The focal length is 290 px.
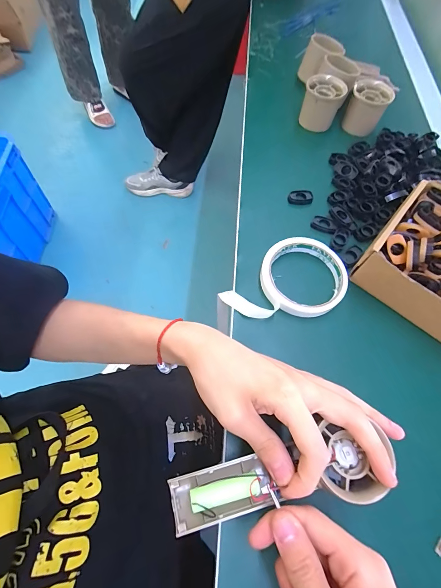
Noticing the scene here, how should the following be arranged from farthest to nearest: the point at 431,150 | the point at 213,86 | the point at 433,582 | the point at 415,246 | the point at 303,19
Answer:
1. the point at 213,86
2. the point at 303,19
3. the point at 431,150
4. the point at 415,246
5. the point at 433,582

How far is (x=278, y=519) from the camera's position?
0.631 ft

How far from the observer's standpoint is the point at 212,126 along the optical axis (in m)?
1.061

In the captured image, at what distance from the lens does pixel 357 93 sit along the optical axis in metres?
0.418

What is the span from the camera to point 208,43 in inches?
29.43

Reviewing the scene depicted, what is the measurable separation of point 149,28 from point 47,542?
964mm

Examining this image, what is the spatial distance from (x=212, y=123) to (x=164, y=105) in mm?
203

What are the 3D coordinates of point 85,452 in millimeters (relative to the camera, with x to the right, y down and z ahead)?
(-151, 176, 326)

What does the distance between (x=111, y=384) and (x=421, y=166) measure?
54.2 cm

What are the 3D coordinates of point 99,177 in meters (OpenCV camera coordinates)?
(-0.532, -0.510, 1.287)

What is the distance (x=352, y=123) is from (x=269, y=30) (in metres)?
0.294

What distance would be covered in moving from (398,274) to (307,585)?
0.252 m

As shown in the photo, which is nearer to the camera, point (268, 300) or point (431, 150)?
point (268, 300)

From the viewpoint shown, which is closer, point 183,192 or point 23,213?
point 23,213

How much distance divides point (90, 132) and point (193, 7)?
892 mm

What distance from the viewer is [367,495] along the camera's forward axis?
20.0cm

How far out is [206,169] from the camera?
1.189 m

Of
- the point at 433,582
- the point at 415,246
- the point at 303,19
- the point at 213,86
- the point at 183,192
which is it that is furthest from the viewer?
the point at 183,192

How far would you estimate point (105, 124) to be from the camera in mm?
1365

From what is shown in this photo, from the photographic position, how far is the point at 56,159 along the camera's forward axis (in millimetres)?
1275

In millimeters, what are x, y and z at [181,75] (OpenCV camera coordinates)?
(-108, -608, 818)

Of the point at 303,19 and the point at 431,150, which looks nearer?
the point at 431,150

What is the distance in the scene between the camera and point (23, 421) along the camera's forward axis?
32.7 cm
